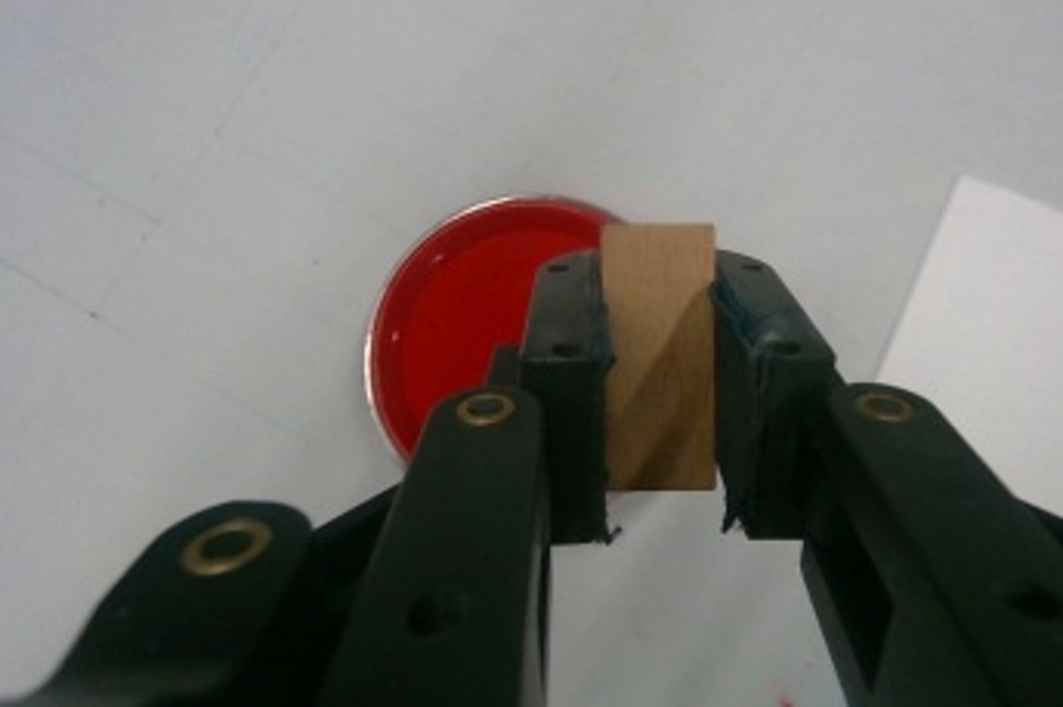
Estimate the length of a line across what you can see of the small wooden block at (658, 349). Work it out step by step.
Actual size ≈ 4.1 cm
Edges: (658, 226), (658, 489)
Size in pixels = 489 - 226 = 263 px
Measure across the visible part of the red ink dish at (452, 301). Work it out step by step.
Actual size ≈ 6.5 cm
Edges: (372, 403), (546, 199)
Size in pixels = sqrt((546 - 372)^2 + (403 - 199)^2) = 268 px
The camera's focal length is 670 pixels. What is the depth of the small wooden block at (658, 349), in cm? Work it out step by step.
Distance = focal length * actual size / size in pixels = 670 * 4.1 / 263 = 10.4 cm
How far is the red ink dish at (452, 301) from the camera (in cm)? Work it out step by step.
Distance = focal length * actual size / size in pixels = 670 * 6.5 / 268 = 16.2 cm
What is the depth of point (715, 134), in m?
0.181
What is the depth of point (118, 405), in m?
0.179
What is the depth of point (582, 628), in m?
0.167
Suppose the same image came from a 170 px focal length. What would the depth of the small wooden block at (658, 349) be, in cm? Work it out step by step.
Distance = focal length * actual size / size in pixels = 170 * 4.1 / 263 = 2.7 cm
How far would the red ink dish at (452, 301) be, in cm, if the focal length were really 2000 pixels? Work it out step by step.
Distance = focal length * actual size / size in pixels = 2000 * 6.5 / 268 = 48.5 cm
